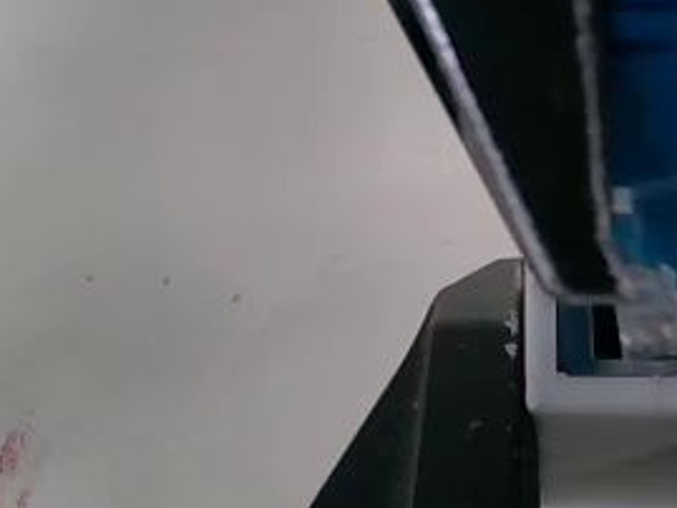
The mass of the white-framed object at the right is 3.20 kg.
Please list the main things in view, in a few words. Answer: Pale marked surface, black angular parts, white-framed object, blue area
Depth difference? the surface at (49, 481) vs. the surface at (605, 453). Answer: Roughly 4.4 cm.
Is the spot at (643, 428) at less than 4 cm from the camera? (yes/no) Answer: No.
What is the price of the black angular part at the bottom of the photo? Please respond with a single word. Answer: Unknown
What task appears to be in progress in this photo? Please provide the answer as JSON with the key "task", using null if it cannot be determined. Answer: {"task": null}
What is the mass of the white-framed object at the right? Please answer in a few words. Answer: 3.20 kg
